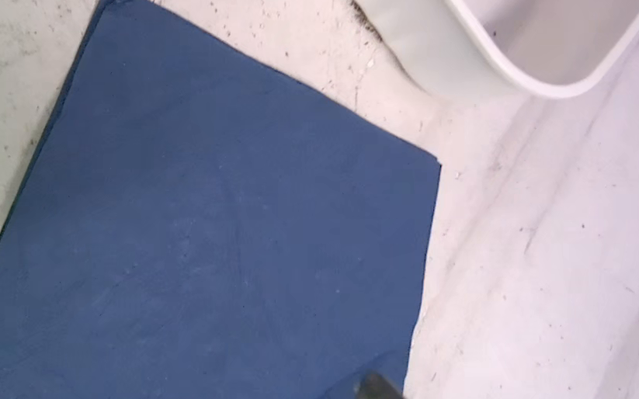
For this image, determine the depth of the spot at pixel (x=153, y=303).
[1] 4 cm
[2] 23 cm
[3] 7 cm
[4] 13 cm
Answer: [2] 23 cm
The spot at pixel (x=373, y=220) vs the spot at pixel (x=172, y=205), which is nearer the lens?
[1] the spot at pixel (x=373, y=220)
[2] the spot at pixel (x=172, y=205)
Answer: [2] the spot at pixel (x=172, y=205)
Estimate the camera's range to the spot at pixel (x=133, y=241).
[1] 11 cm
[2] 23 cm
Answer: [2] 23 cm
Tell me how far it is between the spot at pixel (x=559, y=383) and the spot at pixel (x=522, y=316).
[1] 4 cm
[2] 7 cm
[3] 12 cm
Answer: [1] 4 cm
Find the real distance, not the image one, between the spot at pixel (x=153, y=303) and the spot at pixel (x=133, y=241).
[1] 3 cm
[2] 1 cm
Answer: [1] 3 cm
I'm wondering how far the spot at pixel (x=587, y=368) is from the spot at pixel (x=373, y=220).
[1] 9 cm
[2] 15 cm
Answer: [2] 15 cm
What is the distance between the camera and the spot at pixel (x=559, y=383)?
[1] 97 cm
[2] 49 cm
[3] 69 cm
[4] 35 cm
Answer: [4] 35 cm
